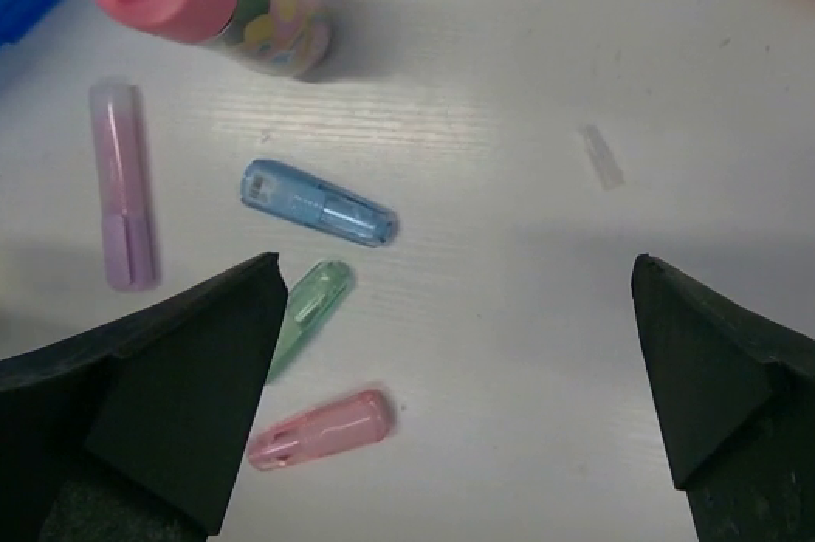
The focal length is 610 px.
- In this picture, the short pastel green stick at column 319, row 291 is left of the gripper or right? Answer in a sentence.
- I'm going with left.
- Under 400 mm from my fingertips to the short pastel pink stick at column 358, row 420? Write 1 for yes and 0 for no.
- 1
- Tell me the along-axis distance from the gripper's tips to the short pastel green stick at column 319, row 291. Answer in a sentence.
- I'd say 86 mm.
